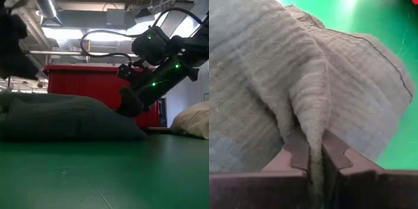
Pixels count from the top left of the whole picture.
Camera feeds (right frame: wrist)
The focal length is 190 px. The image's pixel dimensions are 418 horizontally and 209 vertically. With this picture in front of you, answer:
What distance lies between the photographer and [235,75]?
101 millimetres

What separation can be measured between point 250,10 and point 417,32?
0.730 feet

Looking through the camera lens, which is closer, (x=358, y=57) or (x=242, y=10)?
(x=242, y=10)

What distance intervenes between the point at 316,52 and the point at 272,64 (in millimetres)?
28

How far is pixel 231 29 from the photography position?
9.9cm

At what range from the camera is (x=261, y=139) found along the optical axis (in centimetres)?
10.3

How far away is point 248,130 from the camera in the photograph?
10.0cm

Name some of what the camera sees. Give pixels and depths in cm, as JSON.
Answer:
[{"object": "garment", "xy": [309, 116], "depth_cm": 9.4}]

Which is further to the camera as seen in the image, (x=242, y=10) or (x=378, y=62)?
(x=378, y=62)

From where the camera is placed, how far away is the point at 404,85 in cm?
16.2

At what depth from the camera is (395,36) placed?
0.238 metres

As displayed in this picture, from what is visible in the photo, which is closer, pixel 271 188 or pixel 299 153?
pixel 271 188

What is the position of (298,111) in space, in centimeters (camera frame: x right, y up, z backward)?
(-0.8, -0.4, -9.9)

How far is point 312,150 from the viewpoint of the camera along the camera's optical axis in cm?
8.1

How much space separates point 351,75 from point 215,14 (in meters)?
0.094

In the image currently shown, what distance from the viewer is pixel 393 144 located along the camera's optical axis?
0.529 feet

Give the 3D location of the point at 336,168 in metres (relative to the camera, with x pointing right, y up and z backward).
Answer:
(0.007, -0.021, -0.064)
